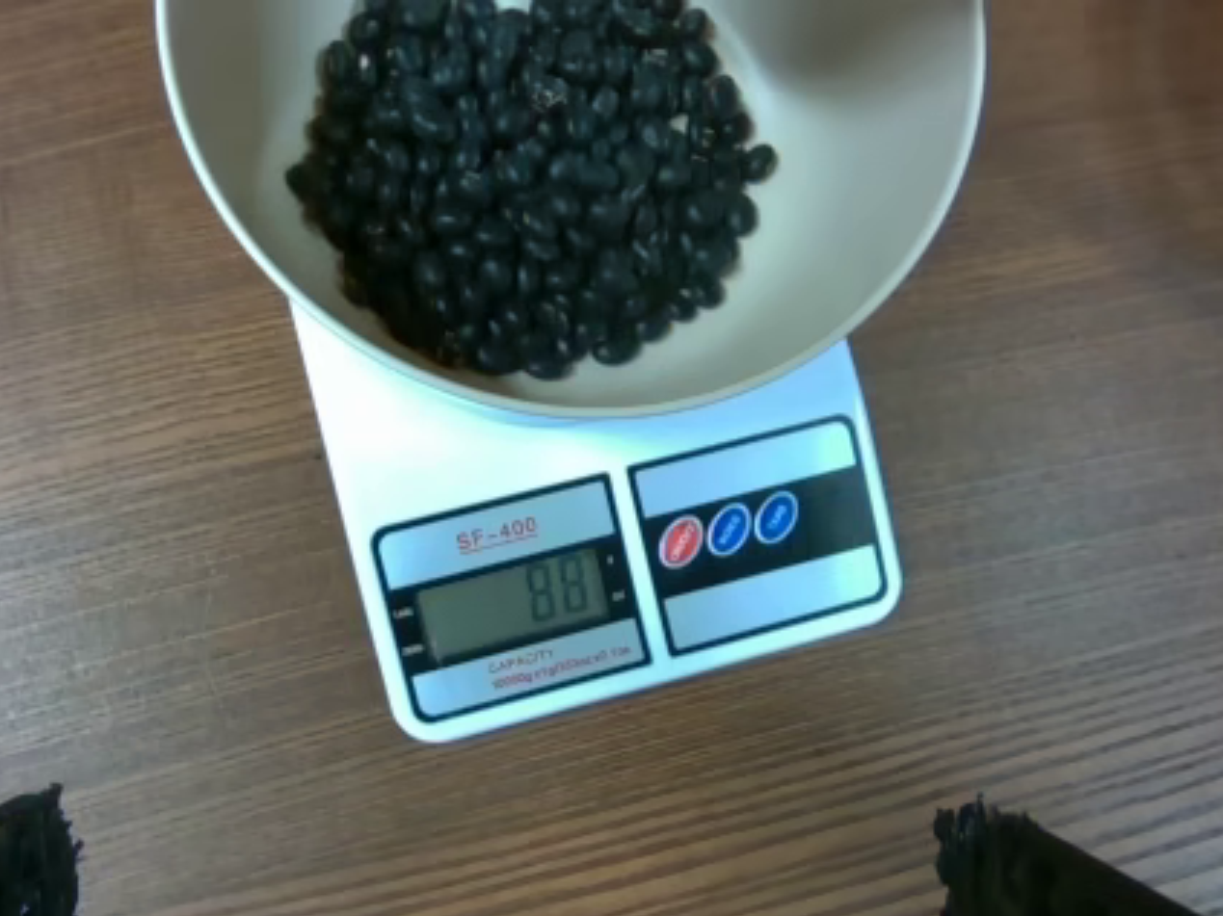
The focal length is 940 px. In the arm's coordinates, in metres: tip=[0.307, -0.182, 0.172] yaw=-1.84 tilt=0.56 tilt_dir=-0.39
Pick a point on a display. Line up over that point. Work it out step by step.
Display: at (513, 605)
Going straight down, the gripper lands at: (482, 704)
Offset right in the image ~ 0.008 m
Offset up in the image ~ 0.027 m
Image right, in the arm's axes = (cos(yaw), sin(yaw)) = (cos(-1.84), sin(-1.84)) = (-0.266, -0.964)
Image up, in the arm's axes = (-sin(yaw), cos(yaw)) = (0.964, -0.266)
Move = offset right * image right + offset up * image up = 0.008 * (-0.266, -0.964) + 0.027 * (0.964, -0.266) = (0.024, -0.015) m
Goal = tip + move = (0.307, -0.182) + (0.024, -0.015) = (0.331, -0.197) m
Length of the move = sqrt(0.024**2 + (-0.015)**2) = 0.028 m
Lined up already (within 0.02 m)? 0.028 >= 0.02, so no
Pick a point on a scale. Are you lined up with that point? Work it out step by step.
Scale: at (602, 559)
Going straight down, the gripper lands at: (482, 704)
Offset right in the image ~ 0.033 m
Offset up in the image ~ 0.040 m
Image right, in the arm's axes = (cos(yaw), sin(yaw)) = (cos(-1.84), sin(-1.84)) = (-0.266, -0.964)
Image up, in the arm's axes = (-sin(yaw), cos(yaw)) = (0.964, -0.266)
Move = offset right * image right + offset up * image up = 0.033 * (-0.266, -0.964) + 0.040 * (0.964, -0.266) = (0.030, -0.042) m
Goal = tip + move = (0.307, -0.182) + (0.030, -0.042) = (0.337, -0.224) m
Length of the move = sqrt(0.030**2 + (-0.042)**2) = 0.052 m
Lined up (within 0.02 m)? 0.052 >= 0.02, so no
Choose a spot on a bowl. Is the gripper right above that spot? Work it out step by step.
Bowl: at (860, 70)
Going straight down, the gripper lands at: (482, 704)
Offset right in the image ~ 0.087 m
Offset up in the image ~ 0.157 m
Image right, in the arm's axes = (cos(yaw), sin(yaw)) = (cos(-1.84), sin(-1.84)) = (-0.266, -0.964)
Image up, in the arm's axes = (-sin(yaw), cos(yaw)) = (0.964, -0.266)
Move = offset right * image right + offset up * image up = 0.087 * (-0.266, -0.964) + 0.157 * (0.964, -0.266) = (0.128, -0.126) m
Goal = tip + move = (0.307, -0.182) + (0.128, -0.126) = (0.435, -0.308) m
Length of the move = sqrt(0.128**2 + (-0.126)**2) = 0.180 m
Lined up (within 0.02 m)? 0.180 >= 0.02, so no
